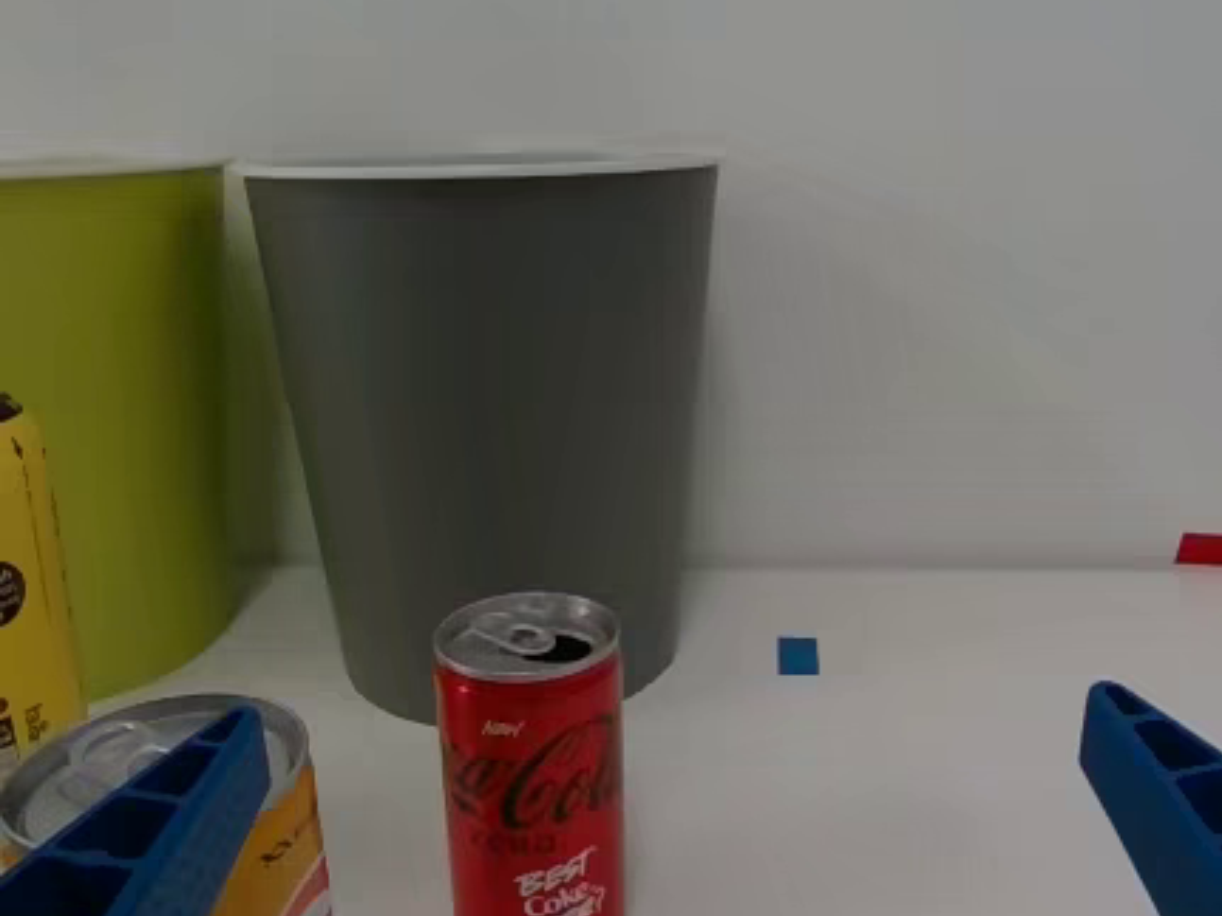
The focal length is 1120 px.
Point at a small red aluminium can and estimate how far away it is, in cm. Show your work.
Pixel: (531, 792)
Endpoints: (445, 792), (623, 790)
Apparent size = √((623 − 445)² + (792 − 790)²) = 178 px
Actual size ≈ 5.1 cm
Depth = focal length × actual size / apparent size = 1120 × 5.1 / 178 = 32.1 cm
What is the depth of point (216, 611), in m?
0.54
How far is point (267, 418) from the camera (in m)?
0.60
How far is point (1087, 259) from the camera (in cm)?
58.1
